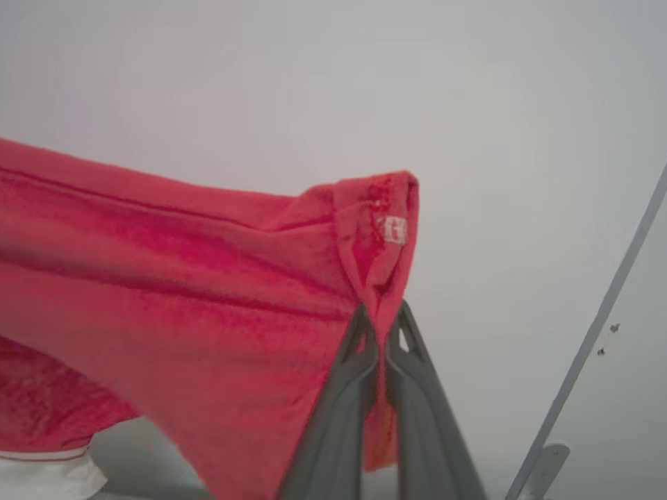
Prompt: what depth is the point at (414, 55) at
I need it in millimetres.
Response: 293 millimetres.

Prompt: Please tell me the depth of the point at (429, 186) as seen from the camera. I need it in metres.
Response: 0.267 metres.

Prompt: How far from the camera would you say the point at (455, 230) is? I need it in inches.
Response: 11.1 inches.

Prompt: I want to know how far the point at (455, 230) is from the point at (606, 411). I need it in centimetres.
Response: 38.0 centimetres.

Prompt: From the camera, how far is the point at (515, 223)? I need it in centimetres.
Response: 27.6 centimetres.

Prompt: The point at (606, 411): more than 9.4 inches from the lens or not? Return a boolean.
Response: True

